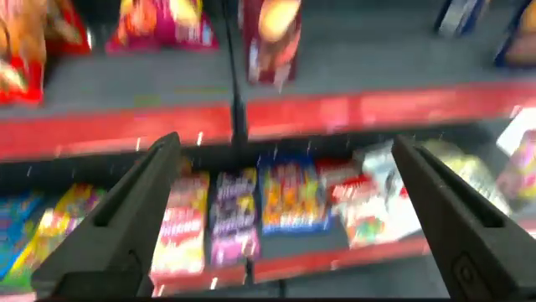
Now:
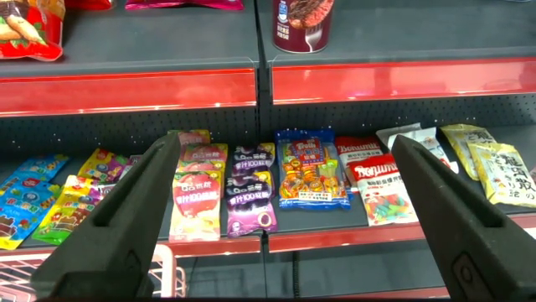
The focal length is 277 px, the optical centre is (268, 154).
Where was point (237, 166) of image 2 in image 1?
[219, 194]
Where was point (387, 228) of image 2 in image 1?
[367, 249]
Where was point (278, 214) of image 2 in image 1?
[261, 240]
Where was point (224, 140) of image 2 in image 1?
[206, 168]
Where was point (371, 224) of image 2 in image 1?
[351, 246]
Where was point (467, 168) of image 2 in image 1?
hidden
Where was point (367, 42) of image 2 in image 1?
[332, 76]
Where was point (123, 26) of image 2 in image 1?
[103, 67]
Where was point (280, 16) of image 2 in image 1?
[251, 56]
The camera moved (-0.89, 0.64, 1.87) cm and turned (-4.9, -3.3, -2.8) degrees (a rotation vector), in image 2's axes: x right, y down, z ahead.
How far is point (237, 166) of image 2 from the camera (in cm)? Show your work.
In image 1: (219, 194)
Lens distortion: small
With the camera's turn undone = (219, 194) rotated by (4.9, 3.3, 2.8) degrees = (234, 168)
Parallax in x = 234 − 237 = -3 px, too small to triangulate
Depth by eye ≈ 72.2 cm
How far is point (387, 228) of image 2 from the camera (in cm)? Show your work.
In image 1: (367, 249)
Lens distortion: small
With the camera's turn undone = (367, 249) rotated by (4.9, 3.3, 2.8) degrees = (378, 230)
Parallax in x = 378 − 387 = -9 px, too small to triangulate
Depth by eye ≈ 63.6 cm
